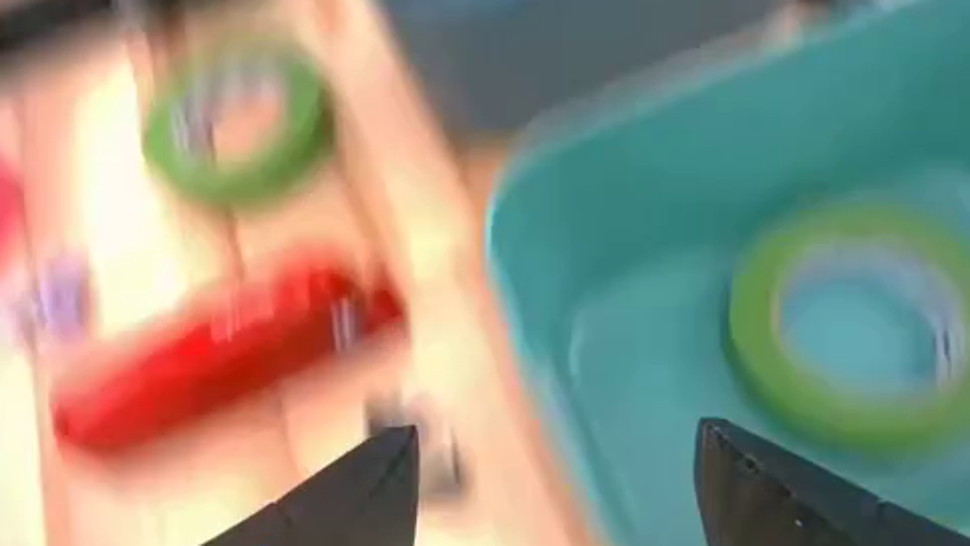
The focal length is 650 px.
Operator: How far does the hand have to reach forward to get level with the green tape roll near (872, 238)?
(A) 329 mm (B) 88 mm (C) 136 mm (D) 212 mm
Robot: D
Operator: Distance, please: fingertips to the teal plastic bin near (956, 105).
(A) 1978 mm (B) 308 mm (C) 573 mm (D) 1065 mm
Robot: B
Operator: Would the gripper have to move left or right to meet the green tape roll near (872, 238)?
(A) right (B) left
Robot: A
